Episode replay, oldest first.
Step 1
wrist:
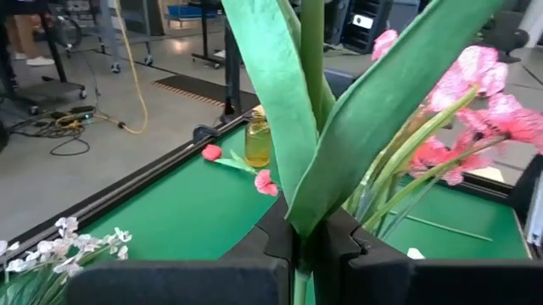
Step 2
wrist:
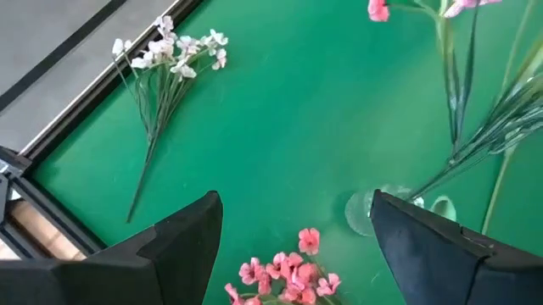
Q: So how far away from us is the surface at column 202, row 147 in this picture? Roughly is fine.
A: 0.4 m
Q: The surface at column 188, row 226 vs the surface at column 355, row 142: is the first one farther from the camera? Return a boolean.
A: false
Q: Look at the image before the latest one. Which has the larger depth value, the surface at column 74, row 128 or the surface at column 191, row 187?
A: the surface at column 74, row 128
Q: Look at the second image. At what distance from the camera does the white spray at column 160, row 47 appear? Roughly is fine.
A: 0.4 m
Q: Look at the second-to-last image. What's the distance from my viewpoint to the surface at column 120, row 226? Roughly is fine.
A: 0.5 m
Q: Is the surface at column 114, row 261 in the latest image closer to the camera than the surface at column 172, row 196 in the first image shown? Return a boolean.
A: true
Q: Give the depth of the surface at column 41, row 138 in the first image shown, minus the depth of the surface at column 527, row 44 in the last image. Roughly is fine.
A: 1.8 m
